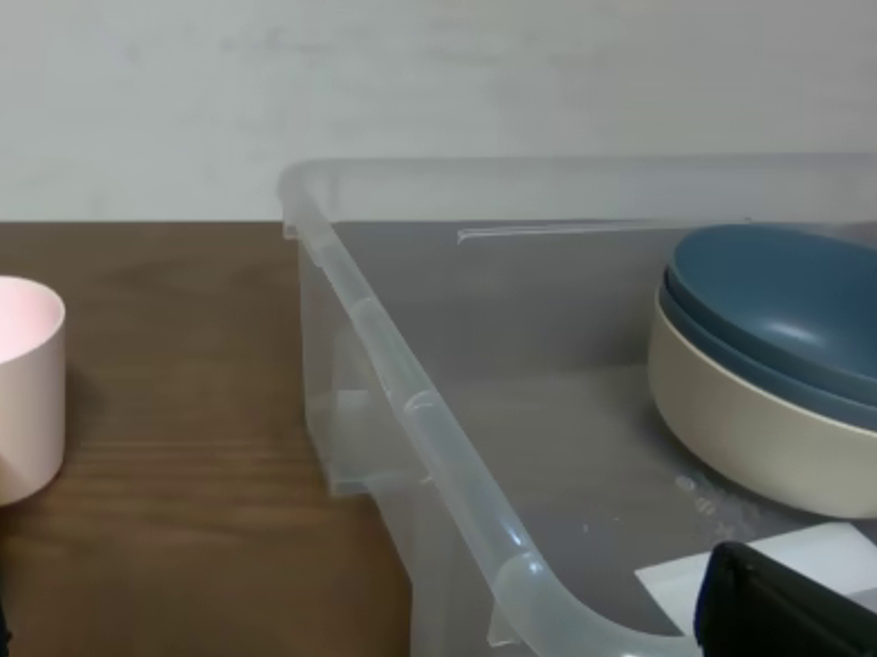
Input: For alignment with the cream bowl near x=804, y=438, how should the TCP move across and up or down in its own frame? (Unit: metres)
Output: 0.200 right / 0.106 down
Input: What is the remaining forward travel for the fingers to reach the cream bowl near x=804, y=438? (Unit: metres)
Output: 0.188
